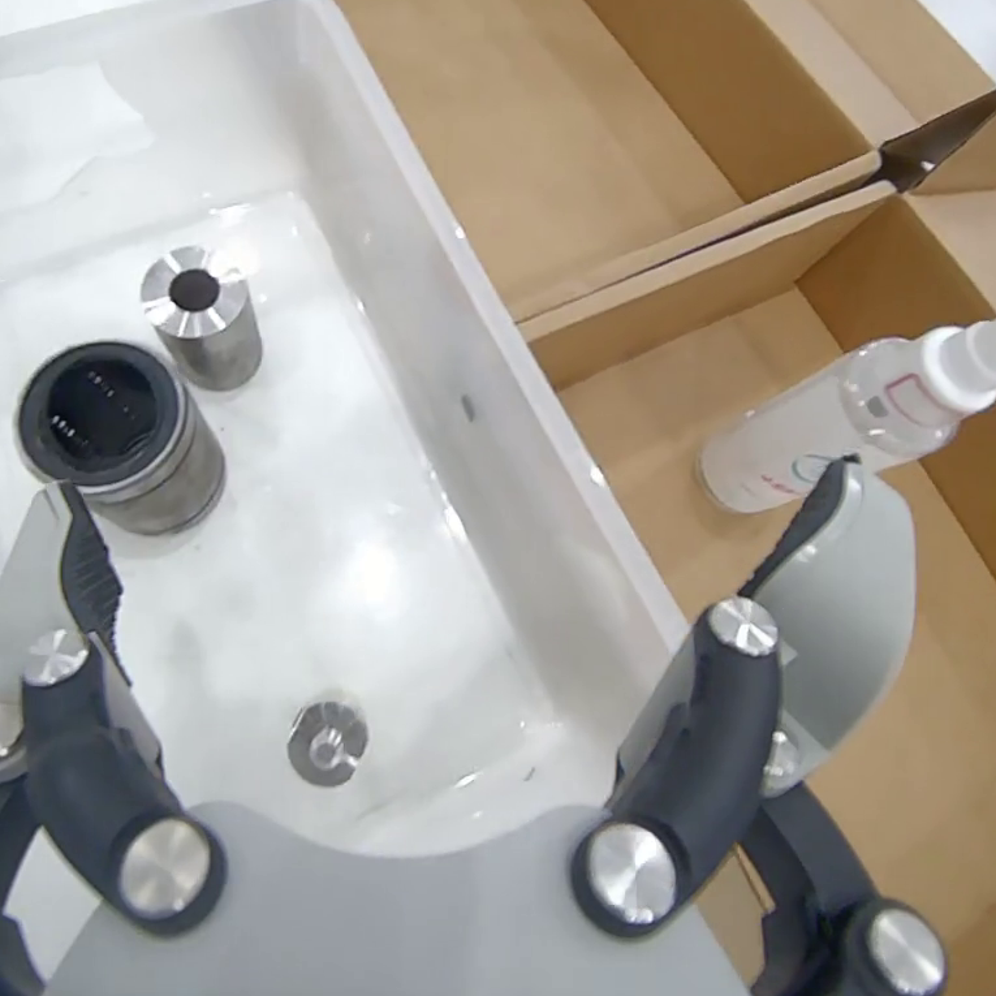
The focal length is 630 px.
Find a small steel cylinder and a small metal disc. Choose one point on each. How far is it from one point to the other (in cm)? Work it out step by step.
Small steel cylinder: pixel (202, 319), depth ≈ 21.7 cm
Small metal disc: pixel (326, 745), depth ≈ 18.2 cm
Difference in the image plane ≈ 14.0 cm
Depth difference = 21.7 − 18.2 = 3.5 cm
Distance = √(difference in the image plane² + depth difference²) = √(14.0² + 3.5²) = 14.4 cm
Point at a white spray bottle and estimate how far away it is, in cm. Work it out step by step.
Location: (865, 414)
Edges: (866, 345), (906, 462)
Apparent size = √((906 − 866)² + (462 − 345)²) = 124 px
True size ≈ 3.9 cm
Distance from the camera = focal length × true size / apparent size = 630 × 3.9 / 124 = 19.8 cm
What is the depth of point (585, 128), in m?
0.331
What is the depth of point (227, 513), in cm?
24.7
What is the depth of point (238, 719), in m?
0.224
